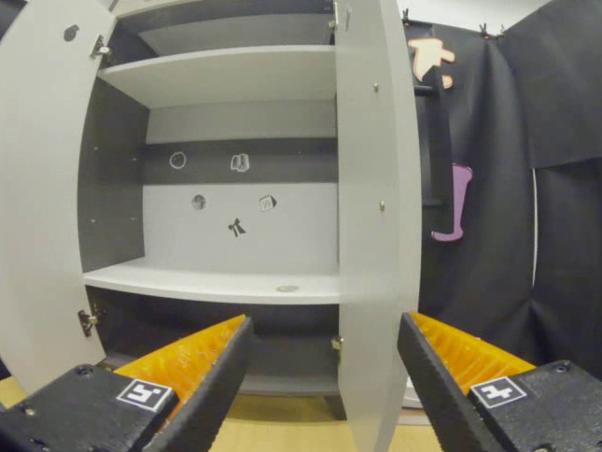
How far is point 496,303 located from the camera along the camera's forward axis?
911mm

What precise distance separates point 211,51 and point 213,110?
0.297 metres

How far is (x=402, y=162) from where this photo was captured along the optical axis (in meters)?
0.167

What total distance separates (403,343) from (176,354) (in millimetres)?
113

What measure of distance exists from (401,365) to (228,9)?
2.291 ft

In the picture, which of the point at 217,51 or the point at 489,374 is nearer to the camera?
the point at 489,374

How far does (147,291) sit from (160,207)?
0.347 metres

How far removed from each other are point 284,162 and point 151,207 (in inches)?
15.08

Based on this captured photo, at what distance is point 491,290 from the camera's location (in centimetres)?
91.3

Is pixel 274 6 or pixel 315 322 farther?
pixel 315 322

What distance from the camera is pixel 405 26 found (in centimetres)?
97.8

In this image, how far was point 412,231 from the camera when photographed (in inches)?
6.64

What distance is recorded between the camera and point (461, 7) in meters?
0.919

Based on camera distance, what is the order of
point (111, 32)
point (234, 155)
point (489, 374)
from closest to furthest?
1. point (489, 374)
2. point (111, 32)
3. point (234, 155)

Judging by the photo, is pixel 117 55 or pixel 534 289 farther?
pixel 534 289

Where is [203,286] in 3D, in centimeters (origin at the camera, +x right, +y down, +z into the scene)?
(-17.5, 12.3, 50.6)

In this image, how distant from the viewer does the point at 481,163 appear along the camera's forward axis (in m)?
0.904

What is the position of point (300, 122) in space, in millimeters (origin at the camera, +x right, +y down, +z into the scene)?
(-5, -293, 713)

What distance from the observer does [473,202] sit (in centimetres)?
91.9

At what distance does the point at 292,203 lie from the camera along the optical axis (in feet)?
2.437

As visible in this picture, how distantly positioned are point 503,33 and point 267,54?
1185 millimetres

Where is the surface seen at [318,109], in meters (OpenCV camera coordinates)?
(0.042, -0.333, 0.705)

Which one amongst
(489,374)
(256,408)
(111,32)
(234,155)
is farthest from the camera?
(234,155)
